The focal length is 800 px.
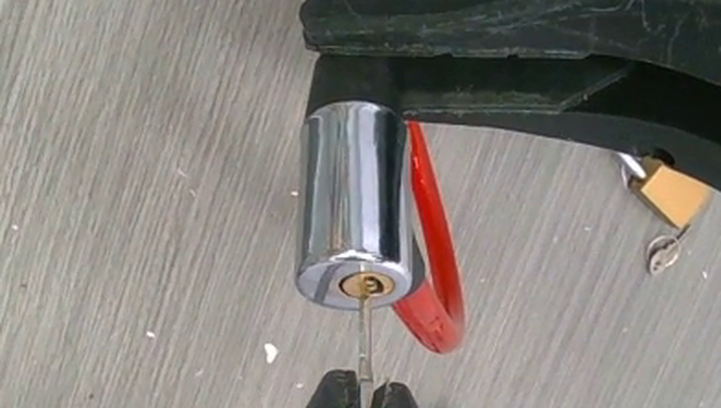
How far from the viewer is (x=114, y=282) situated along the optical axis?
14.12 inches

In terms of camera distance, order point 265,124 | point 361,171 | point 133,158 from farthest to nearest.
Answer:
1. point 265,124
2. point 133,158
3. point 361,171

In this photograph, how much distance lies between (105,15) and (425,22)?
199 mm

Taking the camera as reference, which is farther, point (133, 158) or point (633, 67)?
point (133, 158)

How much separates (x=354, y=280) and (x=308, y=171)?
2.7cm

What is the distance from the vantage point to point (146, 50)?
0.343m

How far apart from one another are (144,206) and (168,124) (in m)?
0.038

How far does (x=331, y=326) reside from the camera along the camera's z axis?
1.368 feet

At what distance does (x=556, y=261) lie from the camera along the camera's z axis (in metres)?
0.480

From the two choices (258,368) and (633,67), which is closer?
(633,67)

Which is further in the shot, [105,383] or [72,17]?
[105,383]

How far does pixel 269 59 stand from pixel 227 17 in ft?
0.085

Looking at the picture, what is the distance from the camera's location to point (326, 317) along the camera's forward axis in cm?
41.4

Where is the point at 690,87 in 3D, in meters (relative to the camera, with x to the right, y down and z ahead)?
(0.070, -0.024, 0.169)

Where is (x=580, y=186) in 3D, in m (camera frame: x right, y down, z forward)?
(0.130, -0.010, 0.472)

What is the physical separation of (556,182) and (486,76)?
0.290 meters

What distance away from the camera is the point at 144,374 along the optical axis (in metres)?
0.376

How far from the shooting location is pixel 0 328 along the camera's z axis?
341 mm

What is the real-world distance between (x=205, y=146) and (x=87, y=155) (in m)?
0.051

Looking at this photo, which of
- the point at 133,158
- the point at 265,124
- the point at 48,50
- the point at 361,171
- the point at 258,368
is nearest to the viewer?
the point at 361,171

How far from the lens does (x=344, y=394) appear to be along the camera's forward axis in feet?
0.413

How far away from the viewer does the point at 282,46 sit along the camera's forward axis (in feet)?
1.213

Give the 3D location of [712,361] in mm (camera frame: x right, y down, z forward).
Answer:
(265, 118, 579)
